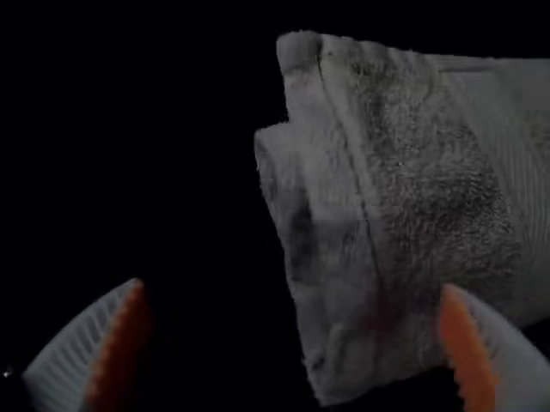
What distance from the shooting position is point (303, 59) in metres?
0.12

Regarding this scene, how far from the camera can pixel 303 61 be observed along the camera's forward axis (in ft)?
0.41

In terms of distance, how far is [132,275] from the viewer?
5.72 inches

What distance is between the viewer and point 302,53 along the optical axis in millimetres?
125
